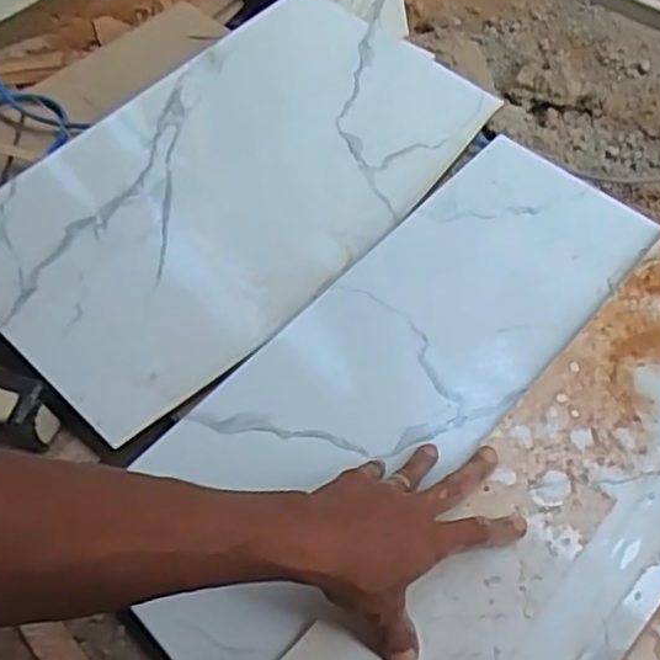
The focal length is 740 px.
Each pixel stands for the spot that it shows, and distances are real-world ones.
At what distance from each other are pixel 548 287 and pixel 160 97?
0.454 metres

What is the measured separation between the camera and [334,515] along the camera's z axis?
413 mm

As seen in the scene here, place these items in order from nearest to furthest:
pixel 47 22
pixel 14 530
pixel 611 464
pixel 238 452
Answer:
pixel 14 530
pixel 611 464
pixel 238 452
pixel 47 22

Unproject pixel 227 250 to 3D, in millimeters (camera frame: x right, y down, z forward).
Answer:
(-93, -74, 687)

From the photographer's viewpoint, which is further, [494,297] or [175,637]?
[494,297]

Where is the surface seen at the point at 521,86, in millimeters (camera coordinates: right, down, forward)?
(243, -309, 908)

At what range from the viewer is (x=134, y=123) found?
2.522 ft

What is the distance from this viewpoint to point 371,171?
721 mm

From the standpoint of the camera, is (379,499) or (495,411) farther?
(495,411)

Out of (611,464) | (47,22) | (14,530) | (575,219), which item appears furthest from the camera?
(47,22)

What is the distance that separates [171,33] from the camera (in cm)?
89.8

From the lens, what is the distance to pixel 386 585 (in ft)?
1.359

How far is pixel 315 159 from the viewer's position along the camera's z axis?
0.730m

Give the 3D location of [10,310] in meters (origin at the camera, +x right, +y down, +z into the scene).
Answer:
(-0.273, -0.018, 0.667)

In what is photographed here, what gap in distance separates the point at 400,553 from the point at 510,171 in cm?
39.6

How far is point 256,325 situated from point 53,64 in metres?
0.516

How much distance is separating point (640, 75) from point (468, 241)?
530 mm

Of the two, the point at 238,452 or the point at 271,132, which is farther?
the point at 271,132

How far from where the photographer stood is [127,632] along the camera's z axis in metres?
0.557

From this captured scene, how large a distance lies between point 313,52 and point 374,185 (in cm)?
19.3

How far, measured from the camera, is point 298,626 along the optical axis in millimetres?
502

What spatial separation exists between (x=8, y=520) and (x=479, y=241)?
1.465 ft

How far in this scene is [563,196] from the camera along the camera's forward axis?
653 millimetres
